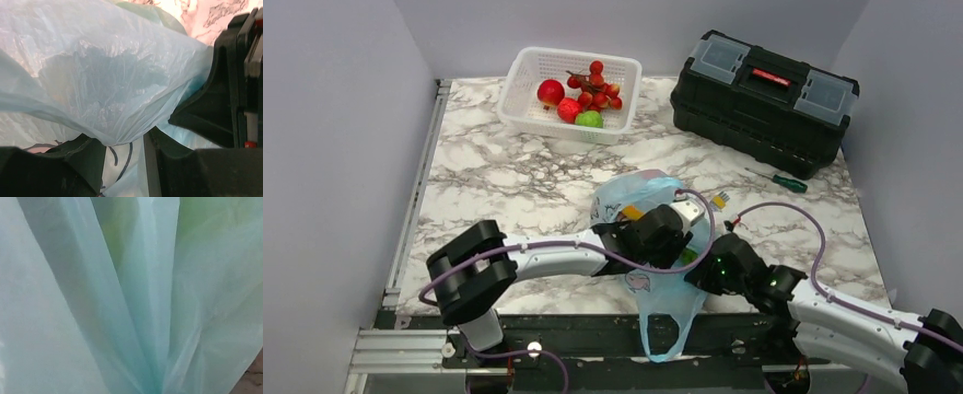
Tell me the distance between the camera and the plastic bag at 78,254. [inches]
~5.6 inches
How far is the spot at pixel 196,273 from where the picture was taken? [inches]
~4.6 inches
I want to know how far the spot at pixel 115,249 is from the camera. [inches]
~5.4 inches
